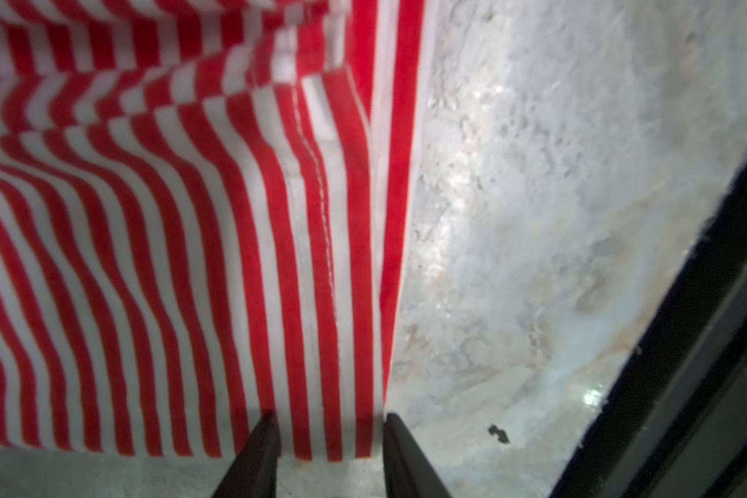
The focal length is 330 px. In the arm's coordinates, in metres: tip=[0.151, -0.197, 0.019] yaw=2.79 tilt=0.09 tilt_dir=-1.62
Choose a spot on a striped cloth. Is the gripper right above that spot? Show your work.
Striped cloth: at (147, 113)
Spot straight below the gripper: (333, 397)
Gap right in the image ≈ -0.041 m
Gap up in the image ≈ 0.079 m
Image right, in the arm's axes = (cos(yaw), sin(yaw)) = (cos(2.79), sin(2.79)) = (-0.939, 0.344)
Image up, in the arm's axes = (-sin(yaw), cos(yaw)) = (-0.344, -0.939)
Move = gap right × image right + gap up × image up = -0.041 × (-0.939, 0.344) + 0.079 × (-0.344, -0.939) = (0.011, -0.088) m
Target = tip + move = (0.151, -0.197) + (0.011, -0.088) = (0.162, -0.285) m
Length of the move = √(0.011² + (-0.088)²) = 0.089 m
Lined up (within 0.02 m)? 0.089 ≥ 0.02, so no
